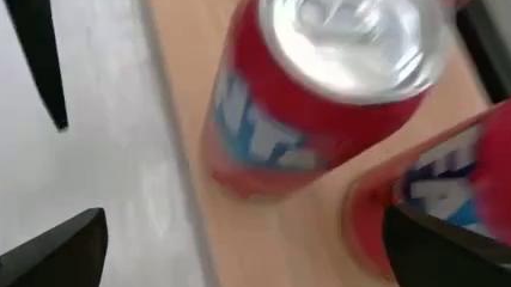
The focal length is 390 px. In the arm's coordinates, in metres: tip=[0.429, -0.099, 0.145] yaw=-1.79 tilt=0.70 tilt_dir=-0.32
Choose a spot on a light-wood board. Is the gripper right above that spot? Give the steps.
Light-wood board: at (244, 250)
Spot straight below the gripper: (210, 262)
Gap right in the image ~ 0.018 m
Gap up in the image ~ 0.006 m
Image right, in the arm's axes = (cos(yaw), sin(yaw)) = (cos(-1.79), sin(-1.79)) = (-0.217, -0.976)
Image up, in the arm's axes = (-sin(yaw), cos(yaw)) = (0.976, -0.217)
Move = gap right * image right + gap up * image up = 0.018 * (-0.217, -0.976) + 0.006 * (0.976, -0.217) = (0.002, -0.019) m
New position = tip + move = (0.429, -0.099) + (0.002, -0.019) = (0.431, -0.118) m
Distance to move = sqrt(0.002**2 + (-0.019)**2) = 0.019 m
Lined up (within 0.02 m)? 0.019 < 0.02, so yes
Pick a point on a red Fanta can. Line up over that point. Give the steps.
Red Fanta can: at (328, 69)
Spot straight below the gripper: (210, 262)
Gap right in the image ~ 0.022 m
Gap up in the image ~ 0.043 m
Image right, in the arm's axes = (cos(yaw), sin(yaw)) = (cos(-1.79), sin(-1.79)) = (-0.217, -0.976)
Image up, in the arm's axes = (-sin(yaw), cos(yaw)) = (0.976, -0.217)
Move = gap right * image right + gap up * image up = 0.022 * (-0.217, -0.976) + 0.043 * (0.976, -0.217) = (0.037, -0.031) m
New position = tip + move = (0.429, -0.099) + (0.037, -0.031) = (0.466, -0.130) m
Distance to move = sqrt(0.037**2 + (-0.031)**2) = 0.048 m
Already lined up (within 0.02 m)? 0.048 >= 0.02, so no
